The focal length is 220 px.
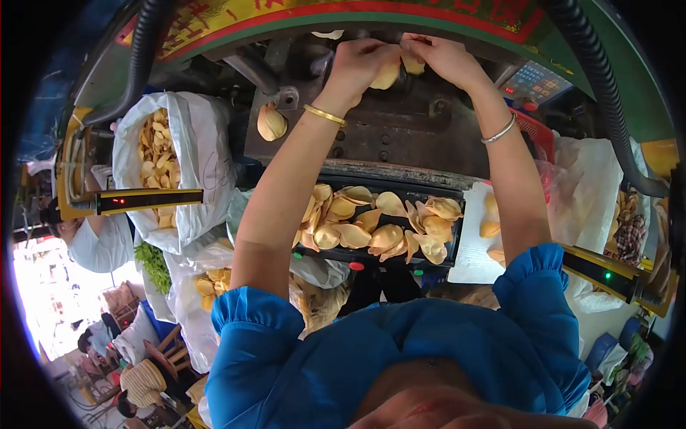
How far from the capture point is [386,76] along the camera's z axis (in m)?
0.247

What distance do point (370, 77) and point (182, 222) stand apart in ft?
1.658

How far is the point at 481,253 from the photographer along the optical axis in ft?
1.758

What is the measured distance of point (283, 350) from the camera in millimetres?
175

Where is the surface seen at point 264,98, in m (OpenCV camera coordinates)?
(-0.185, -0.263, 0.403)

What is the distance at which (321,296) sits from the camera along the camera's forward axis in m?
0.810

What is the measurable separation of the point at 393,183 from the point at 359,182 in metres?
0.081

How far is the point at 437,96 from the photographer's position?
28.0cm

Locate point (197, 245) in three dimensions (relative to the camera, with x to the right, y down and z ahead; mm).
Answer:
(-661, 115, 791)

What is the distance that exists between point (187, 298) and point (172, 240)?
1.298 ft

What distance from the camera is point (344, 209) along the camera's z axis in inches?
20.43

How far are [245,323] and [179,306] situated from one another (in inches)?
31.06

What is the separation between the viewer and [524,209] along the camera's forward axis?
0.700ft

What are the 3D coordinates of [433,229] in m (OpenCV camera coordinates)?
(0.192, 0.024, 0.474)

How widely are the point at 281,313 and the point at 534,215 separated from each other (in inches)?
12.78

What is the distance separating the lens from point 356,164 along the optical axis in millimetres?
434

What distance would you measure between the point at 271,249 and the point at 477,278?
1.848 feet

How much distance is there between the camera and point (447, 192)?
1.622 feet
